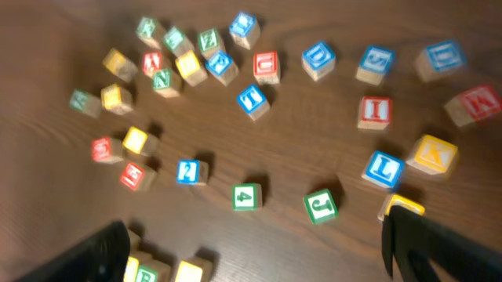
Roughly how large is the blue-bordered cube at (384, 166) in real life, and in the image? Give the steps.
Physical size ≈ 3.4 cm
Opposite edges: (377, 184), (390, 156)
Size in pixels = √((390 − 377)² + (184 − 156)²) = 31 px
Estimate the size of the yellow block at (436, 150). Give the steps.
Physical size ≈ 3.1 cm
Opposite edges: (430, 168), (441, 140)
Size in pixels = √((441 − 430)² + (168 − 140)²) = 30 px
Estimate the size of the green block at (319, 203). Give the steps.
Physical size ≈ 3.2 cm
Opposite edges: (315, 193), (326, 221)
Size in pixels = √((326 − 315)² + (221 − 193)²) = 30 px
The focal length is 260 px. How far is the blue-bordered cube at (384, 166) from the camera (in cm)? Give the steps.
Distance from the camera = focal length × physical size ÷ size in pixels = 260 × 3.4 ÷ 31 = 28.5 cm
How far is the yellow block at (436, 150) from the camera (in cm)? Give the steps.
Distance from the camera = focal length × physical size ÷ size in pixels = 260 × 3.1 ÷ 30 = 26.9 cm
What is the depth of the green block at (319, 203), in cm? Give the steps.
Distance from the camera = focal length × physical size ÷ size in pixels = 260 × 3.2 ÷ 30 = 27.7 cm
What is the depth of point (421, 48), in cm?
30.9
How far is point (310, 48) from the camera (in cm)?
34.9
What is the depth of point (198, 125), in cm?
37.4
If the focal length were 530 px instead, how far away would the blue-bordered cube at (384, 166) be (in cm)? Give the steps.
Distance from the camera = focal length × physical size ÷ size in pixels = 530 × 3.4 ÷ 31 = 58.1 cm
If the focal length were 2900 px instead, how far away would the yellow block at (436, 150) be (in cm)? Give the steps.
Distance from the camera = focal length × physical size ÷ size in pixels = 2900 × 3.1 ÷ 30 = 299.7 cm
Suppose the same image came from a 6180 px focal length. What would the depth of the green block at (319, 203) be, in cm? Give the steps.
Distance from the camera = focal length × physical size ÷ size in pixels = 6180 × 3.2 ÷ 30 = 659.2 cm
